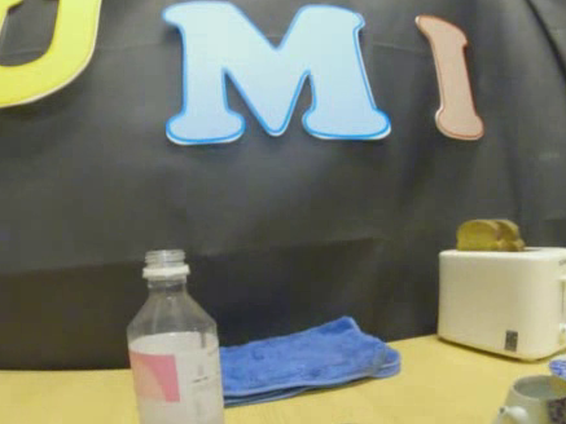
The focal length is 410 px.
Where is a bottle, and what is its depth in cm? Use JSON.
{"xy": [172, 330], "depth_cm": 26.6}
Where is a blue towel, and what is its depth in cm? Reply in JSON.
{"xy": [316, 358], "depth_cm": 53.3}
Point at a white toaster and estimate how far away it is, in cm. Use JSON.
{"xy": [507, 287], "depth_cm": 48.7}
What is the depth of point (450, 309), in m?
0.613
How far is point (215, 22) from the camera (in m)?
0.605
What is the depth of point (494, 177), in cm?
68.5
